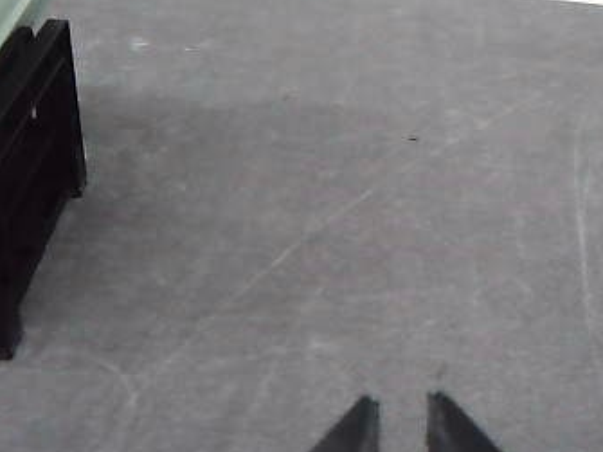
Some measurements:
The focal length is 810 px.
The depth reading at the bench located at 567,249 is 14.6 inches.
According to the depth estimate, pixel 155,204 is 15.1 inches from the camera.
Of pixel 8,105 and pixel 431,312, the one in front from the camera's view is pixel 8,105.
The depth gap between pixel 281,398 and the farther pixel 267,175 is 5.0 inches.
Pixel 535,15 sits 26.3 inches from the camera.
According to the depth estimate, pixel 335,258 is 14.0 inches from the camera.
